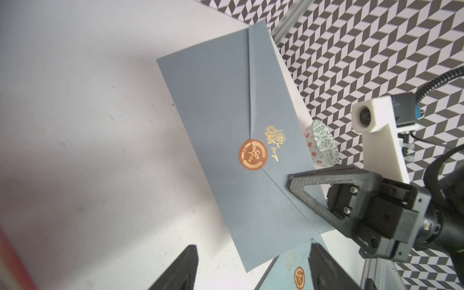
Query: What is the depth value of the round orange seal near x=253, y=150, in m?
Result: Its depth is about 0.166 m.
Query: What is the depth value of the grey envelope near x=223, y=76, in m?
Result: Its depth is about 0.158 m.
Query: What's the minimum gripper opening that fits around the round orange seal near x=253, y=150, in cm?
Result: roughly 2.9 cm
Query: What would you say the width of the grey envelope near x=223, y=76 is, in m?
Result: Around 0.107 m, I'd say.
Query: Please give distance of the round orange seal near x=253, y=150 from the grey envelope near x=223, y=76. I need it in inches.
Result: They're about 2.9 in apart.
